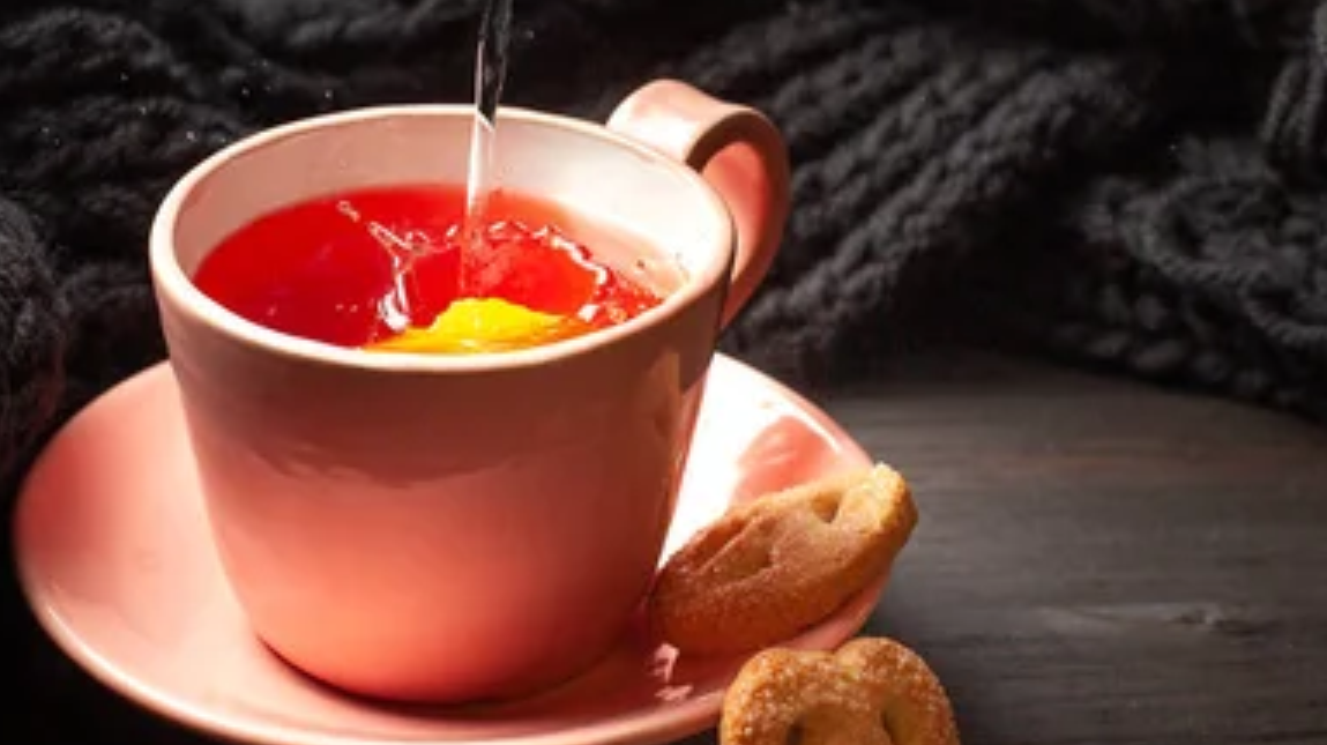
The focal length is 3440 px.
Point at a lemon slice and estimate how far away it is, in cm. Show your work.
Position in the image: (479, 330)
Edge pixels: (368, 344), (573, 320)
Span in the image = sqrt((573 - 368)**2 + (344 - 320)**2) = 206 px
Real span ~ 3.2 cm
Distance = focal length * real span / span in the image = 3440 * 3.2 / 206 = 53.4 cm
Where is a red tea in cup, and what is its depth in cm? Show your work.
Position in the image: (420, 272)
Edge pixels: (202, 265), (660, 296)
Span in the image = sqrt((660 - 202)**2 + (296 - 265)**2) = 459 px
Real span ~ 7.6 cm
Distance = focal length * real span / span in the image = 3440 * 7.6 / 459 = 57.0 cm
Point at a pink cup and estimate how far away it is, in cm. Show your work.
Position in the image: (490, 441)
Edge pixels: (261, 635), (718, 102)
Span in the image = sqrt((718 - 261)**2 + (635 - 102)**2) = 702 px
Real span ~ 10.9 cm
Distance = focal length * real span / span in the image = 3440 * 10.9 / 702 = 53.4 cm
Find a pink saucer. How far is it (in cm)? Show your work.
Position in the image: (320, 732)
Edge pixels: (29, 601), (847, 635)
Span in the image = sqrt((847 - 29)**2 + (635 - 601)**2) = 819 px
Real span ~ 13.1 cm
Distance = focal length * real span / span in the image = 3440 * 13.1 / 819 = 55.0 cm
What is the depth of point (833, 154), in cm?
69.8
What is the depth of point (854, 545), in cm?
54.8
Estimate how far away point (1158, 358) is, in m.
0.68
